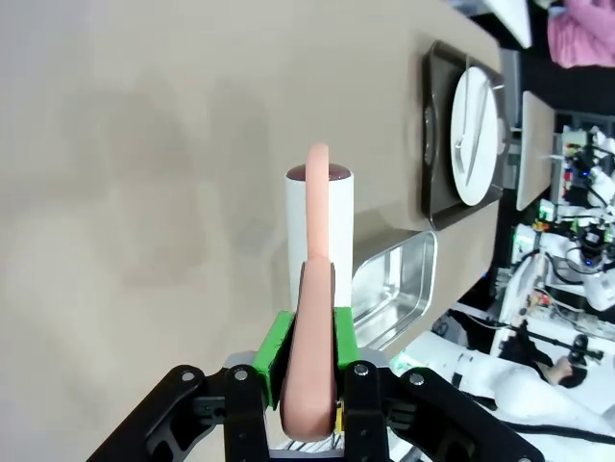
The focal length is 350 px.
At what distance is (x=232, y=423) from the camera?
8.4 centimetres

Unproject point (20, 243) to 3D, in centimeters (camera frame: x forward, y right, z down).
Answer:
(17.2, -18.5, 0.5)

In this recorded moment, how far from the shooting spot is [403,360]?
0.855m

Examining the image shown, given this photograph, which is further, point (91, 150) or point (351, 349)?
point (91, 150)

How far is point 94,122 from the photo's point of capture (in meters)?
0.193

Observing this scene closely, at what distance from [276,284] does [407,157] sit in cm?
25.8

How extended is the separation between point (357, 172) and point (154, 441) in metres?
0.350

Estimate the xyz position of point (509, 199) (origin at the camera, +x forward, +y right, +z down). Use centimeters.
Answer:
(155.4, 102.6, -18.4)

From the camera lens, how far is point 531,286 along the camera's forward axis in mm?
2148

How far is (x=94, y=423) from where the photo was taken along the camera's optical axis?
0.723 feet

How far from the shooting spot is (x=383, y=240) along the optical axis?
0.410m

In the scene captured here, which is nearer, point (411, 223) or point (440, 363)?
point (411, 223)

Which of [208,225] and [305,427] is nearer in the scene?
[305,427]

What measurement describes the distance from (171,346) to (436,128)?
0.439m

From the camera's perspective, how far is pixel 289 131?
1.016 ft

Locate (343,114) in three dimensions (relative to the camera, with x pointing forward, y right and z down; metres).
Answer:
(0.352, 0.039, -0.129)

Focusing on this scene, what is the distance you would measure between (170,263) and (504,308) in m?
1.897

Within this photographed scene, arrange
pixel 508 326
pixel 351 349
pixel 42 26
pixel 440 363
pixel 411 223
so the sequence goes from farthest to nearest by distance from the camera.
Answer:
pixel 508 326 → pixel 440 363 → pixel 411 223 → pixel 42 26 → pixel 351 349

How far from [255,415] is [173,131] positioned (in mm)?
211

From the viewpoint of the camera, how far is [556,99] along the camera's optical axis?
316.0cm

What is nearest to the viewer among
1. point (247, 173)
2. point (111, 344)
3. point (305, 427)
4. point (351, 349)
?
point (305, 427)

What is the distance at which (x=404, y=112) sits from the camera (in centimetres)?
43.1
